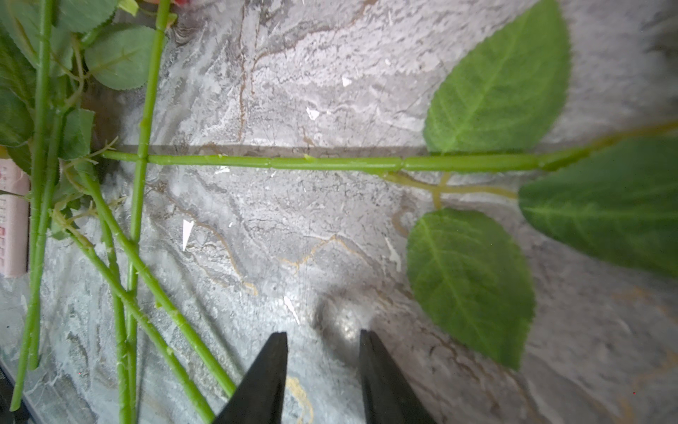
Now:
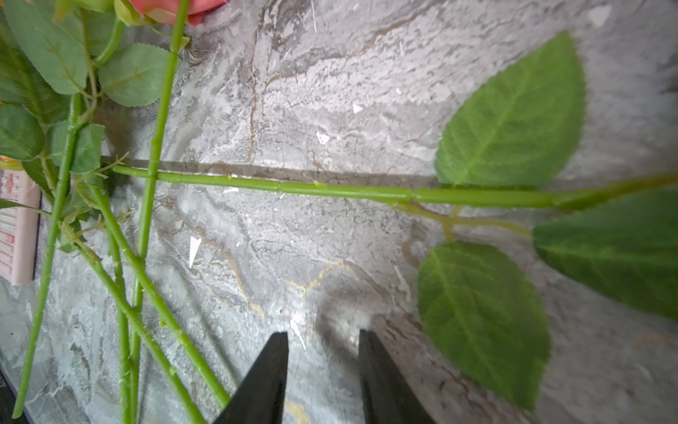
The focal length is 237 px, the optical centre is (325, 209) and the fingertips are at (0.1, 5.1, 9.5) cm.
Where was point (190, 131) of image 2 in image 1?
[179, 113]
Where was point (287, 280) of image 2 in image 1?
[280, 258]
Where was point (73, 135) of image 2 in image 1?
[61, 119]
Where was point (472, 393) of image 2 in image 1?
[460, 356]
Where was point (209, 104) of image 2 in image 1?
[198, 84]
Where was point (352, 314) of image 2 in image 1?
[344, 287]
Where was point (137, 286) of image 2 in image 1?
[132, 270]
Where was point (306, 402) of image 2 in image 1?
[301, 374]
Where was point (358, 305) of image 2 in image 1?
[350, 278]
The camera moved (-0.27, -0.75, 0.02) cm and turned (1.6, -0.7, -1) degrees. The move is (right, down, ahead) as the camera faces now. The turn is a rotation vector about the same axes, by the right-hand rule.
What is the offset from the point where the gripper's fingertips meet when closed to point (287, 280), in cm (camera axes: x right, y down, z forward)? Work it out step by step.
Match in image 1: (280, 258)
Lens distortion: small
With the camera's turn undone = (280, 258) rotated by (-1.6, 0.7, 1) degrees = (282, 264)
Disparity in y = 264 - 280 = -16 px
Pixels from centre = 264 - 209 = 55 px
Depth = (focal length · move down - pixels from centre · move ahead) / disparity = (237 · (-0.75) - 55 · 0.02) / (-16) = (-177.75 - 1.1) / (-16) = -178.85 / (-16) = 11.2 cm
Right of the camera ≈ -1.8 cm
Down from the camera ≈ 3.2 cm
Offset = (right, down, depth) - fingertips = (-1.8, 3.2, 11.2) - (0.1, 5.1, 9.5) = (-1.9, -1.9, 1.7) cm
Is that point where the fingertips would close? no
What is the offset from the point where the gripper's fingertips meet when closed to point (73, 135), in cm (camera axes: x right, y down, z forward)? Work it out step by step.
Match in image 1: (61, 119)
Lens distortion: small, but non-square pixels can throw off triangulation
Estimated depth ≈ 16.3 cm
Right of the camera ≈ -17.4 cm
Down from the camera ≈ -4.7 cm
Offset = (right, down, depth) - fingertips = (-17.4, -4.7, 16.3) - (0.1, 5.1, 9.5) = (-17.5, -9.8, 6.8) cm
Is that point where the fingertips would close? no
